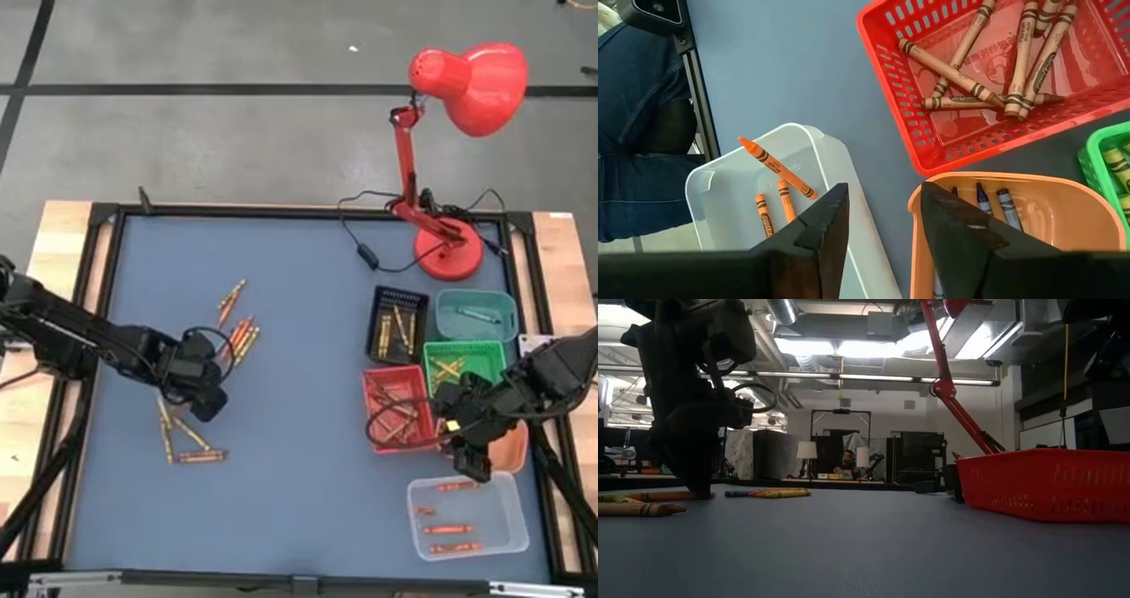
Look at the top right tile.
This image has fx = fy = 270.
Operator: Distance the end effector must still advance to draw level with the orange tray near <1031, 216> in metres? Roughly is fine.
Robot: 0.06 m
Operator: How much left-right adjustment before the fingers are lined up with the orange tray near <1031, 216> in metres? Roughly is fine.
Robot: 0.11 m to the right
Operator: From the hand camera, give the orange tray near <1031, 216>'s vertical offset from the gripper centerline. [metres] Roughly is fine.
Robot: 0.05 m down
